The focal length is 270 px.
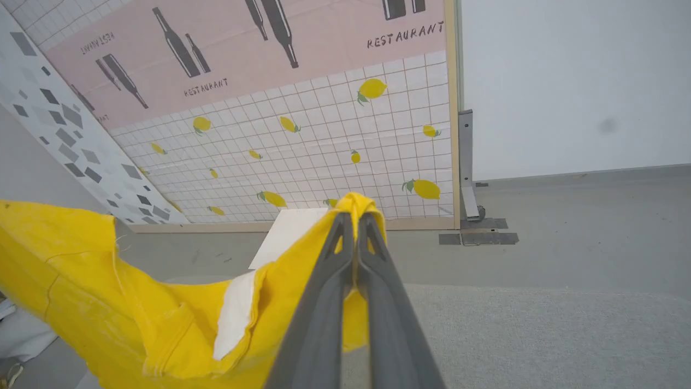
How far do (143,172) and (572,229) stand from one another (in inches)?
65.05

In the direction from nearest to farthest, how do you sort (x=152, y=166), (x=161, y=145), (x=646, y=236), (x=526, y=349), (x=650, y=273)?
1. (x=526, y=349)
2. (x=650, y=273)
3. (x=646, y=236)
4. (x=161, y=145)
5. (x=152, y=166)

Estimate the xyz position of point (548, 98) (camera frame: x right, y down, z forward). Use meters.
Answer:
(0.607, -0.288, 0.786)

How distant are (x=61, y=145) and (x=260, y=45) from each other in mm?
1179

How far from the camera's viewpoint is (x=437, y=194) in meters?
0.88

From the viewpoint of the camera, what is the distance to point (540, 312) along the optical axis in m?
0.39

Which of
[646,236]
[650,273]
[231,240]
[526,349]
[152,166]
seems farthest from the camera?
[231,240]

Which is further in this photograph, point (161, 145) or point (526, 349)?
point (161, 145)

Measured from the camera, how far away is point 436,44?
0.60 m

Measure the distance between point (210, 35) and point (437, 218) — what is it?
888 mm

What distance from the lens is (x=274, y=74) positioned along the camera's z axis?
73.7 cm

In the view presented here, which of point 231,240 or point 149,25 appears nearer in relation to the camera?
point 149,25

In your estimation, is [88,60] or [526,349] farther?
[88,60]

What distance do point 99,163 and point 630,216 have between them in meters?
2.06

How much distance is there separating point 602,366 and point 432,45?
0.64 metres

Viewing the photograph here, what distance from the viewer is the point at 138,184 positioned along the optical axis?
1.24 metres

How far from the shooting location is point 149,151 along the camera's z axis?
41.87 inches

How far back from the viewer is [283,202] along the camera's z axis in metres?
1.09

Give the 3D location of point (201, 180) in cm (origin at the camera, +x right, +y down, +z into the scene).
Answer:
(-59.1, -5.7, 111.3)

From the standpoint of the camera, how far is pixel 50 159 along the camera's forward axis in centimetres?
130.4

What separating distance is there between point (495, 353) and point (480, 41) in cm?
76.2

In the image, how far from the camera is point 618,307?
1.206 feet

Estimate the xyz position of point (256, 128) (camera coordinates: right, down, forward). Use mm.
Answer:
(-285, -214, 870)
